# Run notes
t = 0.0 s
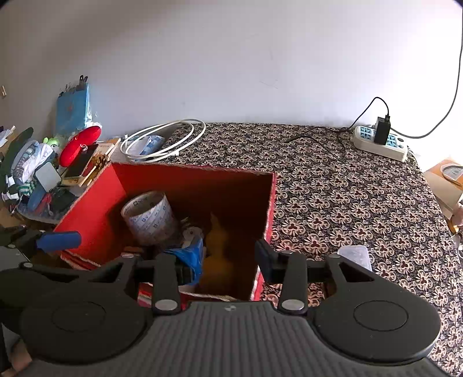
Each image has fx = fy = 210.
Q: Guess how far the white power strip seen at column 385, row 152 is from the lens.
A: ~469 millimetres
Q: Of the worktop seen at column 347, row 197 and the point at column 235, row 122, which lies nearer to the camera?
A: the worktop seen at column 347, row 197
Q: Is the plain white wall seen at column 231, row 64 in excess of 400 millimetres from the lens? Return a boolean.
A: true
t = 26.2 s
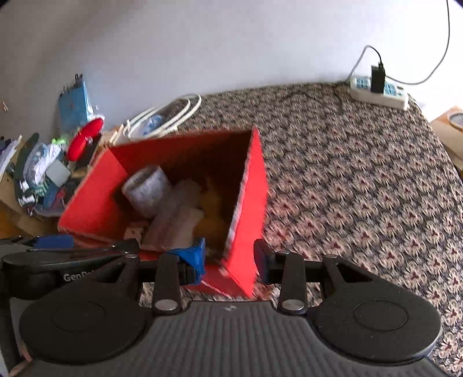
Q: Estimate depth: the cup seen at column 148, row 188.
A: ~329 millimetres
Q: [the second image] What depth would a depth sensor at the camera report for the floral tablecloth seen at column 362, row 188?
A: ~318 millimetres
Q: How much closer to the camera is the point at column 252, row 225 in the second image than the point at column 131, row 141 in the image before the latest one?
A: 425 millimetres
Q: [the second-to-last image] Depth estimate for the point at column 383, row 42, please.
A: ~388 millimetres
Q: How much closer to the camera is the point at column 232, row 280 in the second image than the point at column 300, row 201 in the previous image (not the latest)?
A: 223 millimetres
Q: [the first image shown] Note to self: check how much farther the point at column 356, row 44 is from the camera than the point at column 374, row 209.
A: ~57 millimetres
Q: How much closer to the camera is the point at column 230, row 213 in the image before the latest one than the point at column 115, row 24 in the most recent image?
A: 133 millimetres
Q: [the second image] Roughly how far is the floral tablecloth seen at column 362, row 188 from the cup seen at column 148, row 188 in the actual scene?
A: ~356 millimetres
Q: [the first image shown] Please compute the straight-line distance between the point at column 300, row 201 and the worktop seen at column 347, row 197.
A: ~105 millimetres
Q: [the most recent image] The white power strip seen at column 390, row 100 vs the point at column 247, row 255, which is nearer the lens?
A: the point at column 247, row 255
